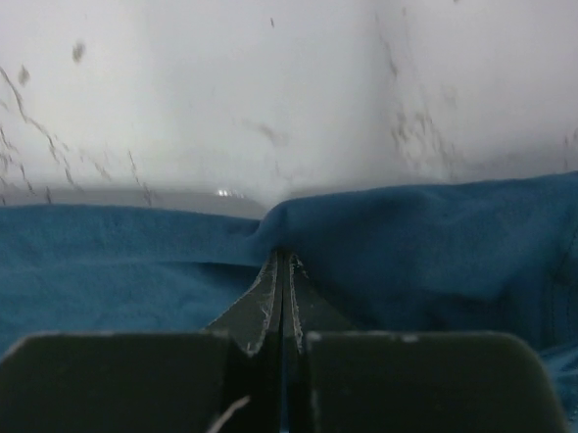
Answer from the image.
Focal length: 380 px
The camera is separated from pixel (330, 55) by 5.3 inches.
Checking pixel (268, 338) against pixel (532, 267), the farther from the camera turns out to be pixel (532, 267).
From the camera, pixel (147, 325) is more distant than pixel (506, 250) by 1.4 inches.
